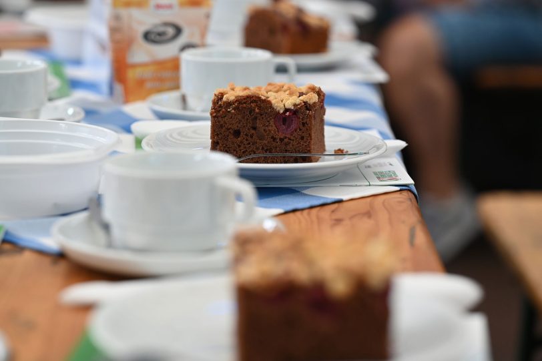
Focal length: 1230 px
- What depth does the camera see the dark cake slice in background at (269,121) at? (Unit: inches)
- The dark cake slice in background at (269,121) appears at a camera distance of 37.1 inches.
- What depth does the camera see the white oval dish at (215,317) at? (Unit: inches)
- The white oval dish at (215,317) appears at a camera distance of 26.4 inches.
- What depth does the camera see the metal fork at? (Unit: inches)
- The metal fork appears at a camera distance of 36.4 inches.
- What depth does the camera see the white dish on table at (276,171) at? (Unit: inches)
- The white dish on table at (276,171) appears at a camera distance of 34.9 inches.
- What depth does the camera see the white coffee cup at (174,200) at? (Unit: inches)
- The white coffee cup at (174,200) appears at a camera distance of 29.0 inches.
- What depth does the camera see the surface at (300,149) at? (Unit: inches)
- The surface at (300,149) appears at a camera distance of 37.2 inches.
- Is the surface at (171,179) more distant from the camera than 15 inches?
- yes
